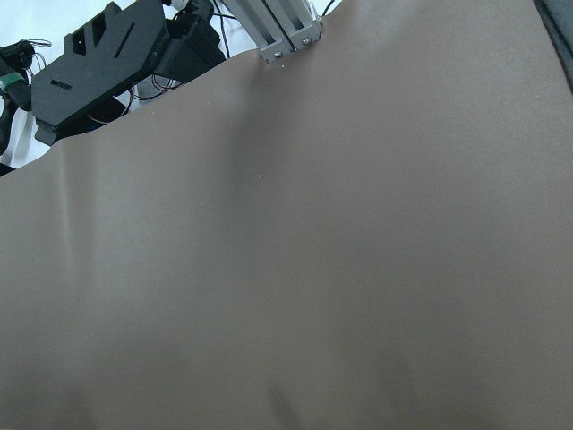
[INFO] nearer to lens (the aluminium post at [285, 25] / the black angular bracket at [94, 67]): the aluminium post
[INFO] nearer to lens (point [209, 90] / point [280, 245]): point [280, 245]
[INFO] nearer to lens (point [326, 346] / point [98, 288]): point [326, 346]
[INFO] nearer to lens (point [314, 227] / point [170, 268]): point [314, 227]
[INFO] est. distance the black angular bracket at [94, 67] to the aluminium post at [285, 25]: 29.3 cm
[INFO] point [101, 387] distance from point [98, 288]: 10.6 cm
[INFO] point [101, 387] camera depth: 43.5 cm
